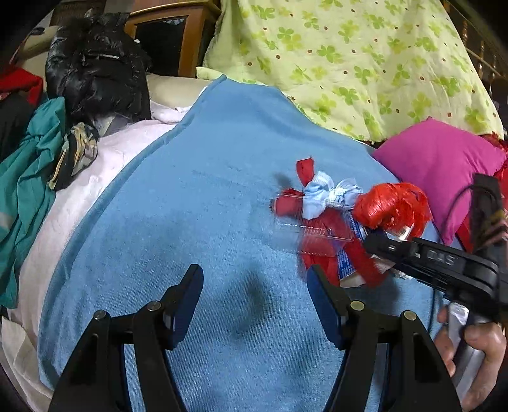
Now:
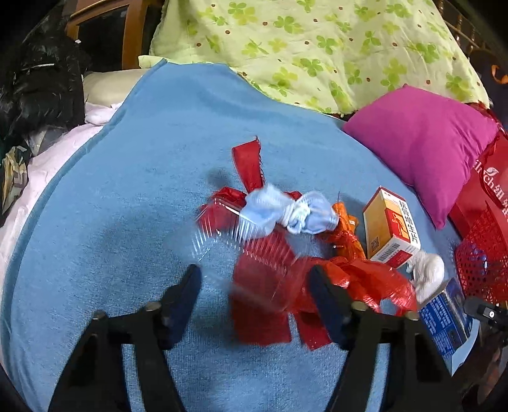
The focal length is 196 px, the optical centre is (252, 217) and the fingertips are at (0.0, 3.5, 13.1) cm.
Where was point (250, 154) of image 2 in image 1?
[307, 167]
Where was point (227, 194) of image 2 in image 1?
[291, 192]
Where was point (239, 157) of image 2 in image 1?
[300, 168]
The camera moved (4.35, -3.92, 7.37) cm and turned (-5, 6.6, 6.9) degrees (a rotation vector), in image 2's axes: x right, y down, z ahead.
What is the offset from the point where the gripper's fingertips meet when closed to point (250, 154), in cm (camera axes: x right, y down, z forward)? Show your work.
In image 1: (307, 167)
Lens distortion: too large to triangulate
Depth by eye ≈ 15.7 cm
Right of the camera ≈ -0.2 cm
Down from the camera ≈ -5.3 cm
From the fingertips = (right, down, depth) − fingertips = (-0.2, -5.3, 15.7) − (0.0, 3.5, 13.1) = (-0.2, -8.8, 2.6) cm
Between the fingers? no
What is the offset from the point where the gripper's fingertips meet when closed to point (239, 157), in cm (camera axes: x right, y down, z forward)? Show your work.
In image 1: (300, 168)
Lens distortion: too large to triangulate
Depth by eye ≈ 15.6 cm
Right of the camera ≈ -1.1 cm
Down from the camera ≈ -5.0 cm
From the fingertips = (right, down, depth) − fingertips = (-1.1, -5.0, 15.6) − (0.0, 3.5, 13.1) = (-1.1, -8.5, 2.5) cm
Between the fingers? no
